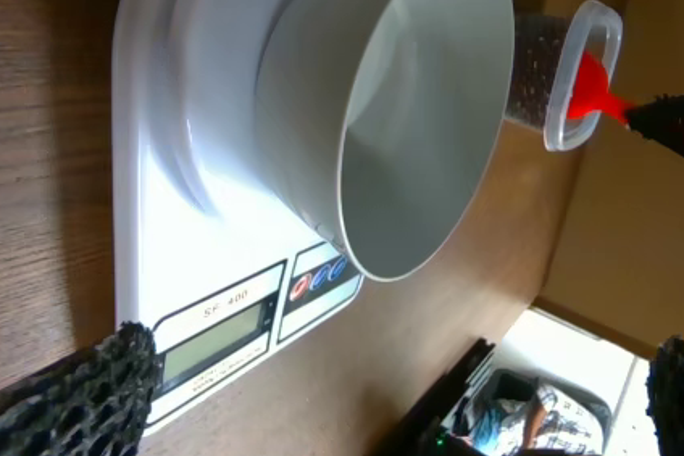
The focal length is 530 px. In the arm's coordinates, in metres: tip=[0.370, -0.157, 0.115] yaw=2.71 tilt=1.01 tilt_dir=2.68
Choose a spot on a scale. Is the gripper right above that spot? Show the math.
Scale: at (229, 279)
Going straight down, the gripper lands at: (39, 178)
Offset right in the picture ≈ 0.045 m
Offset up in the picture ≈ -0.061 m
Picture right, in the arm's axes = (cos(yaw), sin(yaw)) = (cos(2.71), sin(2.71)) = (-0.908, 0.418)
Picture up, in the arm's axes = (-sin(yaw), cos(yaw)) = (-0.418, -0.908)
Move = offset right × picture right + offset up × picture up = 0.045 × (-0.908, 0.418) + (-0.061) × (-0.418, -0.908) = (-0.015, 0.074) m
Goal = tip + move = (0.370, -0.157) + (-0.015, 0.074) = (0.355, -0.083) m
Distance to move = √((-0.015)² + 0.074²) = 0.076 m
Lined up (within 0.02 m)? 0.076 ≥ 0.02, so no
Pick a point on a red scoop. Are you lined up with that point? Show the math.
Red scoop: at (592, 99)
Going straight down, the gripper lands at: (39, 178)
Offset right in the picture ≈ 0.376 m
Offset up in the picture ≈ -0.068 m (measured in the arm's xy plane; from this camera angle, the point appears above the landing spot)
Picture right, in the arm's axes = (cos(yaw), sin(yaw)) = (cos(2.71), sin(2.71)) = (-0.908, 0.418)
Picture up, in the arm's axes = (-sin(yaw), cos(yaw)) = (-0.418, -0.908)
Move = offset right × picture right + offset up × picture up = 0.376 × (-0.908, 0.418) + (-0.068) × (-0.418, -0.908) = (-0.313, 0.219) m
Goal = tip + move = (0.370, -0.157) + (-0.313, 0.219) = (0.057, 0.062) m
Distance to move = √((-0.313)² + 0.219²) = 0.382 m
Lined up (within 0.02 m)? 0.382 ≥ 0.02, so no
